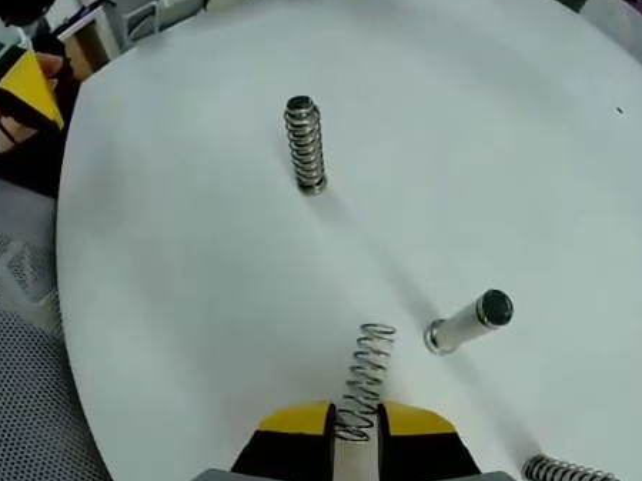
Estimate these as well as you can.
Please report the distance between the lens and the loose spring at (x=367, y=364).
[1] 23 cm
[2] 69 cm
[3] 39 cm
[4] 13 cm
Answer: 4
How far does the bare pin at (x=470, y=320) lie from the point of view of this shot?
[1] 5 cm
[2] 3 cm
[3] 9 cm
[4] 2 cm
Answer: 3
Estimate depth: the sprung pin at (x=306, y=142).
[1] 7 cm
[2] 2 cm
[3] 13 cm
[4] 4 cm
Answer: 3
